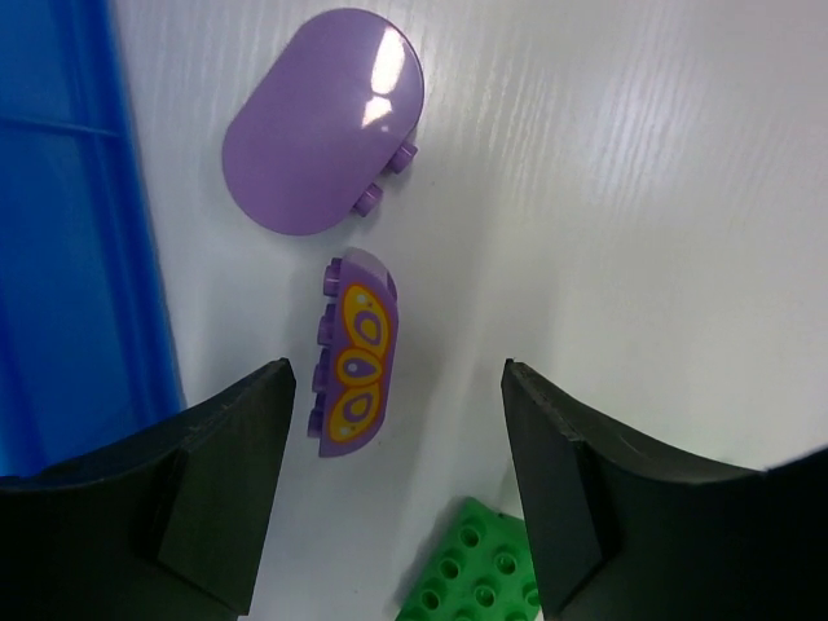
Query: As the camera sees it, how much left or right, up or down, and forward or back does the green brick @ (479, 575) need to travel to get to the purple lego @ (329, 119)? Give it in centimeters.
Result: left: 4.7, up: 15.1, back: 5.9
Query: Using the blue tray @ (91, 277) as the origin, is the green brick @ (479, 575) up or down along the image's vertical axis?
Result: down
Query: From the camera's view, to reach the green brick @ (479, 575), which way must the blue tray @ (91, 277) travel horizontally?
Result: right
